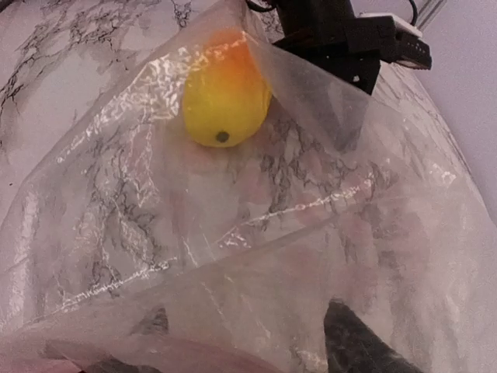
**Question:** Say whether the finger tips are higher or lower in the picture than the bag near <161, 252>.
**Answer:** lower

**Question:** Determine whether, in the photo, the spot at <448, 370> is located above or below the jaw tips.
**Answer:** below

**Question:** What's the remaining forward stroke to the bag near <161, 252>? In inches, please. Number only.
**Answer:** 1.6

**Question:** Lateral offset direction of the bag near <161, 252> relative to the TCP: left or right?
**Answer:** left

